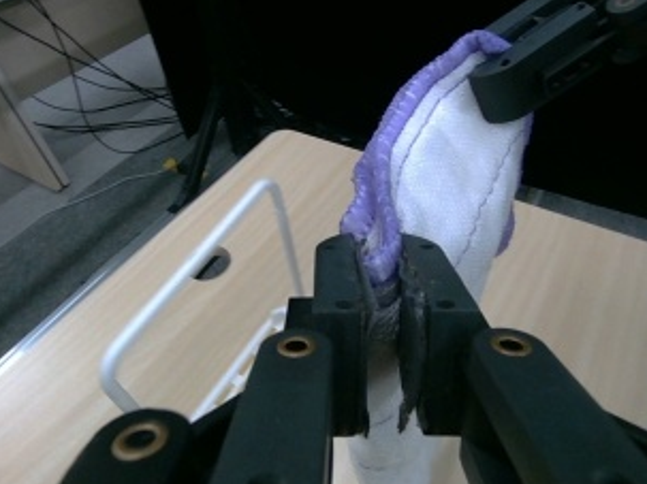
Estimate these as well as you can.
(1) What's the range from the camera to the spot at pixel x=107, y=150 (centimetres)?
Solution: about 176.5 centimetres
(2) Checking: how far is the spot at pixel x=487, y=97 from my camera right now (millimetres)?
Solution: about 146 millimetres
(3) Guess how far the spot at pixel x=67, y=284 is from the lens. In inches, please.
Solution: about 52.7 inches
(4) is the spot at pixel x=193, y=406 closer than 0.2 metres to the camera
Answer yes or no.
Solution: no
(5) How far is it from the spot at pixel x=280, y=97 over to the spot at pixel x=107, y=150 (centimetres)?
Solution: about 74.0 centimetres
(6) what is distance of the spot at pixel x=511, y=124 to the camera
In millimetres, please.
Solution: about 152 millimetres
